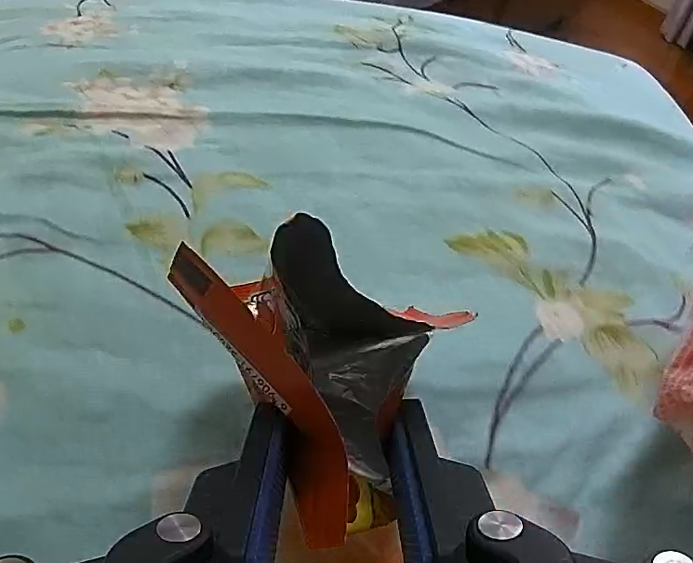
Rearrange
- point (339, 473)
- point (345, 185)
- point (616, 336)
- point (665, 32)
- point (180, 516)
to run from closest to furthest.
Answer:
point (180, 516) < point (339, 473) < point (616, 336) < point (345, 185) < point (665, 32)

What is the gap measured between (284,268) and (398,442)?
39 mm

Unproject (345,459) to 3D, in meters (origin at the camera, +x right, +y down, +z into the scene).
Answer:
(0.000, 0.034, 0.106)

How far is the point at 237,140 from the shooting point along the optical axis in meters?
0.223

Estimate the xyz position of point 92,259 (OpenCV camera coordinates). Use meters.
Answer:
(-0.082, -0.007, 0.173)

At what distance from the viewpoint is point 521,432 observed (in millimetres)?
160

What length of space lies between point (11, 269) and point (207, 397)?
0.080m

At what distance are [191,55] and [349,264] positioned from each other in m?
0.148

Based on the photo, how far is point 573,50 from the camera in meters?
0.352

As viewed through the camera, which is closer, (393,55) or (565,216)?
(565,216)

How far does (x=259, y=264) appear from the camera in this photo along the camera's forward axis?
0.605 ft

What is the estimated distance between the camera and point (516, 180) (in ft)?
0.782

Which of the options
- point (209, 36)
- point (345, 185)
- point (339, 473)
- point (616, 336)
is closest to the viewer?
point (339, 473)

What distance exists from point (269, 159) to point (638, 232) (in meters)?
0.163

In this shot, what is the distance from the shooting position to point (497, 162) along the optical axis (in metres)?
0.245

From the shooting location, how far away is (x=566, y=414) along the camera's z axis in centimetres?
16.6

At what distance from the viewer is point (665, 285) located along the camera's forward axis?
0.701 ft

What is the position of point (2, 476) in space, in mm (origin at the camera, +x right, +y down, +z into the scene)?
(-89, 51, 123)

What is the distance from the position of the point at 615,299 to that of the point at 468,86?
14.2cm

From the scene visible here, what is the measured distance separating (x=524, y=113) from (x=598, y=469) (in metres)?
0.190

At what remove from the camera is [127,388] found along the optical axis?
0.483 ft

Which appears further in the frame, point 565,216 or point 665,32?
point 665,32

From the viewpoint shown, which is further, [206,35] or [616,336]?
[206,35]
